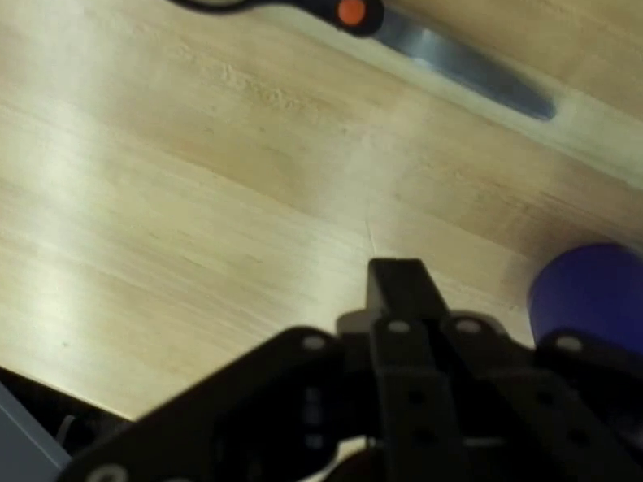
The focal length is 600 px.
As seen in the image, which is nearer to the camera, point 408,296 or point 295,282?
point 408,296

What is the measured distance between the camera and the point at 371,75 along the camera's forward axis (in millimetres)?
270

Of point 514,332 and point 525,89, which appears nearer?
point 525,89

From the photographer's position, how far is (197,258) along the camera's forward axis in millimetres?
321

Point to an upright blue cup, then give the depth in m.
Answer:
(626, 309), 0.232 m

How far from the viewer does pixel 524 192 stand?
0.948 feet

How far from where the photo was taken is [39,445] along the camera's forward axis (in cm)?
116.4

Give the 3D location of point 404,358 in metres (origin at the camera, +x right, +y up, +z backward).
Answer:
(0.016, -0.022, -0.114)

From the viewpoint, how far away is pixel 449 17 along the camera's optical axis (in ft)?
0.843

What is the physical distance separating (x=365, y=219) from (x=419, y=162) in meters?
0.040

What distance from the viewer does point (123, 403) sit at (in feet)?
1.222

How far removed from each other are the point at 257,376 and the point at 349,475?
1.03 inches

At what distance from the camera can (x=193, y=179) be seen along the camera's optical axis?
0.300m

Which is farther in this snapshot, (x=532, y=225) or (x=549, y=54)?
(x=532, y=225)

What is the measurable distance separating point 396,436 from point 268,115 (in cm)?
21.7

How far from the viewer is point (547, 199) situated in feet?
0.950

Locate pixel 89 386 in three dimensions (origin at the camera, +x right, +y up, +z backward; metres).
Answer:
(-0.146, -0.091, -0.369)
